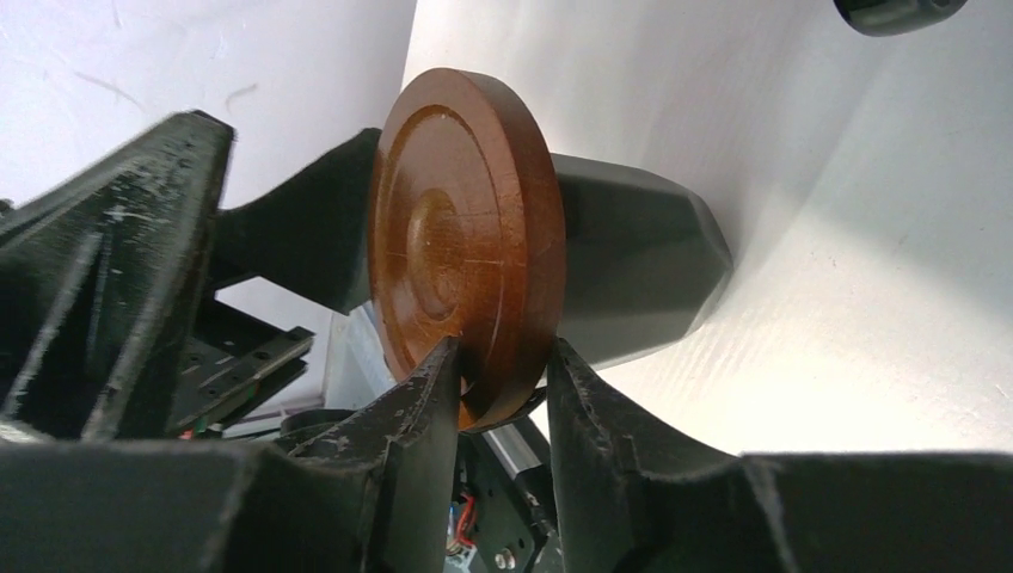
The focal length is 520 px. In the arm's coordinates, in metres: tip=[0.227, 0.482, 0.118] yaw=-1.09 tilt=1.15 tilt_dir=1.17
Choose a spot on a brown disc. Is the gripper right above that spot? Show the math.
Brown disc: at (466, 203)
Where the gripper would land: (626, 326)
Gap right in the picture ≈ -0.002 m
Gap up in the picture ≈ 0.039 m
Picture right, in the arm's axes = (cos(yaw), sin(yaw)) = (cos(-1.09), sin(-1.09)) = (0.462, -0.887)
Picture up, in the arm's axes = (-sin(yaw), cos(yaw)) = (0.887, 0.462)
Move = gap right × picture right + gap up × picture up = -0.002 × (0.462, -0.887) + 0.039 × (0.887, 0.462) = (0.034, 0.020) m
Goal = tip + move = (0.227, 0.482) + (0.034, 0.020) = (0.261, 0.502) m
Length of the move = √(0.034² + 0.020²) = 0.039 m
Lined up (within 0.02 m)? 0.039 ≥ 0.02, so no
